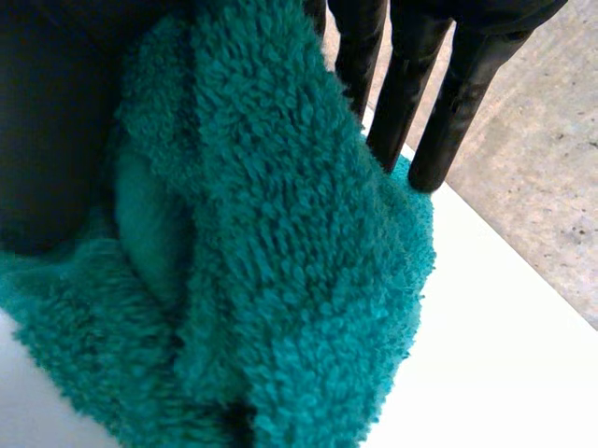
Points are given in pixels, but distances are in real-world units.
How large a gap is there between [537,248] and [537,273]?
3.6cm

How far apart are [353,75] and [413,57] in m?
0.023

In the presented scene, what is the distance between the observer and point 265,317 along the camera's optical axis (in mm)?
67

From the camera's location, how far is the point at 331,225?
69 mm

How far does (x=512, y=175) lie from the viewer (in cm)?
54.6

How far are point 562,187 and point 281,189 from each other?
57.7 centimetres

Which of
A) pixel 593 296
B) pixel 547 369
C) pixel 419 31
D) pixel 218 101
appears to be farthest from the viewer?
pixel 593 296

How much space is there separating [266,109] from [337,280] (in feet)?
0.110

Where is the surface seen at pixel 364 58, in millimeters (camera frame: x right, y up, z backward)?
(25, 58, -132)

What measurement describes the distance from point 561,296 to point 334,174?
568 millimetres

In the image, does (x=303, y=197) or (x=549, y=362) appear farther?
(x=549, y=362)

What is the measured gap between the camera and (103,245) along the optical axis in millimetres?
84

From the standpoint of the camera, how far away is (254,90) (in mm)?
64

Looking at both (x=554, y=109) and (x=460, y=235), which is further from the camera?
(x=554, y=109)

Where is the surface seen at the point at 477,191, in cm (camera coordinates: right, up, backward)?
(28.7, 4.6, -57.7)

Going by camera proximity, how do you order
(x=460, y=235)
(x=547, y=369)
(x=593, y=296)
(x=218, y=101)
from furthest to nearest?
(x=593, y=296) > (x=460, y=235) > (x=547, y=369) > (x=218, y=101)

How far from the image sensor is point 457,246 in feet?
1.098

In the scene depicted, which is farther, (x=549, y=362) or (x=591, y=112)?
(x=591, y=112)

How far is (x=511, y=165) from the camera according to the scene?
0.547 m

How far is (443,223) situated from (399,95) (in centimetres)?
26.5

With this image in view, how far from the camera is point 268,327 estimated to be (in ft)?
0.221

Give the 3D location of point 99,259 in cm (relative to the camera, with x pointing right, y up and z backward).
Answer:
(-4.5, -0.9, -8.3)

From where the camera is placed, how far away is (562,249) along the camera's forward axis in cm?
50.4
